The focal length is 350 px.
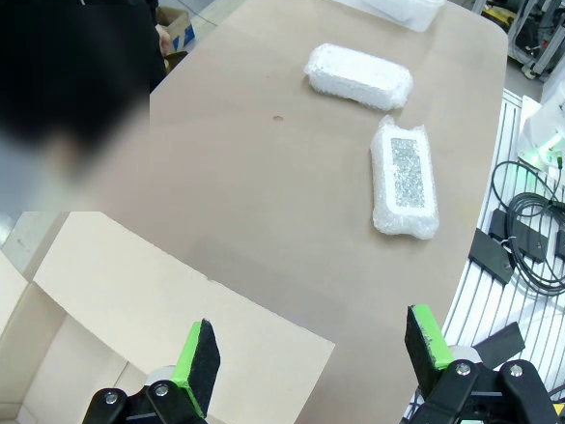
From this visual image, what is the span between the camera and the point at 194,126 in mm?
553

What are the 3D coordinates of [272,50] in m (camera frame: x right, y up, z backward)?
(-0.021, 0.313, -0.628)

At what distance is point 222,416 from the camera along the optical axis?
29.0 cm

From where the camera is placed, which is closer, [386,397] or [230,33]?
[386,397]

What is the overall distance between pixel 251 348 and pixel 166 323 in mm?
90

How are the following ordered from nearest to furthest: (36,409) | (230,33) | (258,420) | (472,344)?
(258,420), (36,409), (472,344), (230,33)

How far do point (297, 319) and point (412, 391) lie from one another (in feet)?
0.617

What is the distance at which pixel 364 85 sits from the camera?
526 millimetres

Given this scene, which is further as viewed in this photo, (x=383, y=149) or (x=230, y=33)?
(x=230, y=33)

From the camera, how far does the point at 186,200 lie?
50.0 centimetres

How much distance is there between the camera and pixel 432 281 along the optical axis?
457mm

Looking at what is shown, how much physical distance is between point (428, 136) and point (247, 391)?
1.592 ft

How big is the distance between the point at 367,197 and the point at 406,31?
441mm

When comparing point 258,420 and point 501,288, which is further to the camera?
point 501,288

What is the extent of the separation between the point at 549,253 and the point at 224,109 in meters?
0.730

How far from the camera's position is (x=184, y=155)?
530mm

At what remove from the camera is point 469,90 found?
0.607 metres

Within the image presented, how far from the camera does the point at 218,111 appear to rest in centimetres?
56.5

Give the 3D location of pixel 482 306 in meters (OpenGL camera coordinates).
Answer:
(0.378, -0.176, -0.567)

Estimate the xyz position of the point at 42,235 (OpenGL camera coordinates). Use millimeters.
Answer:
(-391, -31, -475)

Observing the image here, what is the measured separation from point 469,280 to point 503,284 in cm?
8.3

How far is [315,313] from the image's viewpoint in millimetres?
439

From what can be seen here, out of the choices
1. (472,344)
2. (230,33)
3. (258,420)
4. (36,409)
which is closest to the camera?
(258,420)
